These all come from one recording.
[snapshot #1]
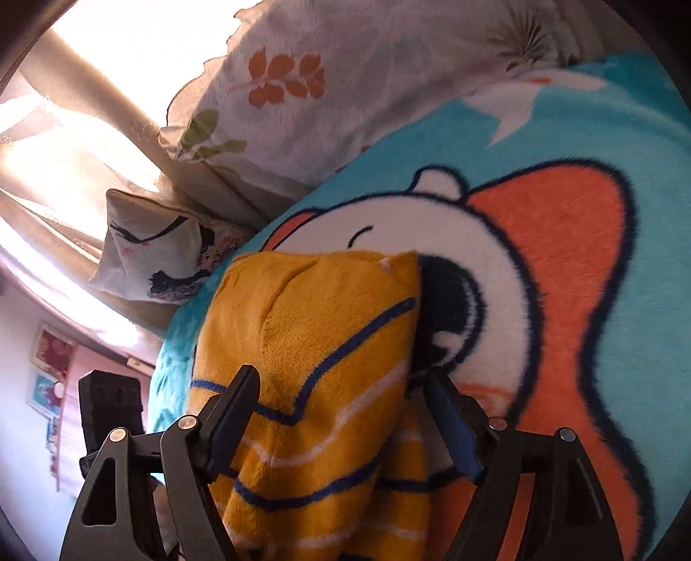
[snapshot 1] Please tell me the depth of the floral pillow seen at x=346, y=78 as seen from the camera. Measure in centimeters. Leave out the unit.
17.6

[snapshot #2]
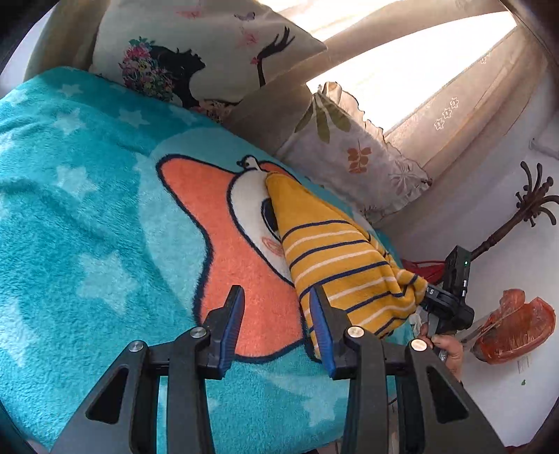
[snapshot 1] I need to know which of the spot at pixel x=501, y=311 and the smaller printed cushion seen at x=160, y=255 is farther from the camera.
smaller printed cushion seen at x=160, y=255

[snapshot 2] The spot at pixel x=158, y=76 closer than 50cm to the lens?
Yes

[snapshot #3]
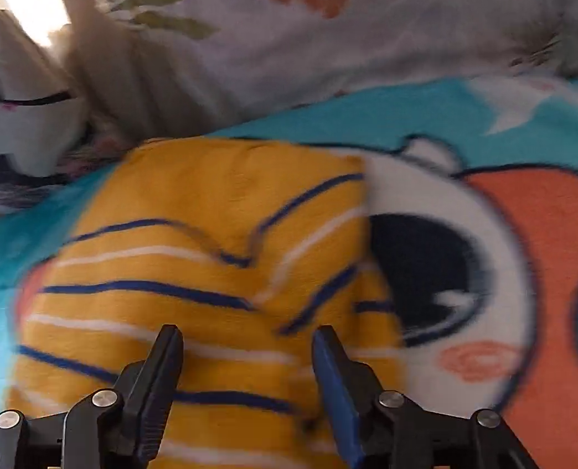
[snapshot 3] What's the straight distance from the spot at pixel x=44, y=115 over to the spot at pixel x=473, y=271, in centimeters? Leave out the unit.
42.8

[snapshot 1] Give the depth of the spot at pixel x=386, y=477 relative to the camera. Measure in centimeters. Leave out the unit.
9.4

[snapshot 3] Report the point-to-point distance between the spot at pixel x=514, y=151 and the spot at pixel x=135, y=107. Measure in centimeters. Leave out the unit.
42.4

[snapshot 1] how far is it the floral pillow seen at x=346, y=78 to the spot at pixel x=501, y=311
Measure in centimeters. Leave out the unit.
22.4

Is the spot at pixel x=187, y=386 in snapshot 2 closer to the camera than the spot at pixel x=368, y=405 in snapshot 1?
Yes

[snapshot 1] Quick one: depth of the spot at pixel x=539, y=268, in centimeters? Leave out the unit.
9.9

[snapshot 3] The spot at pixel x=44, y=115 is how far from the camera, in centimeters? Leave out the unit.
29.7

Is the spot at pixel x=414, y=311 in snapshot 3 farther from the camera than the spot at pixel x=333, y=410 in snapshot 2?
No

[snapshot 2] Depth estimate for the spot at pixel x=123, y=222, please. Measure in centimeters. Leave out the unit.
16.4

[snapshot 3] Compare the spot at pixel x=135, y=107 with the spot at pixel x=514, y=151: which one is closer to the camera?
spot at pixel x=514, y=151

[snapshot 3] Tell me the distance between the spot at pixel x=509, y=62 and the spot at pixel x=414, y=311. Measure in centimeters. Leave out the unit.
29.3

